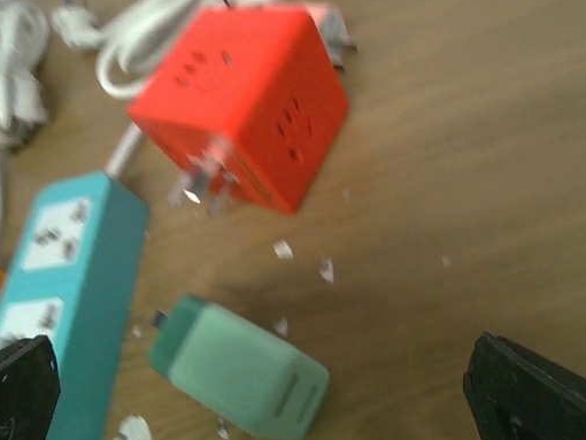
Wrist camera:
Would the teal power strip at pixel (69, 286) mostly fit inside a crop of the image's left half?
Yes
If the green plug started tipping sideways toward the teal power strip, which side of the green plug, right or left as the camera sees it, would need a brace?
Left
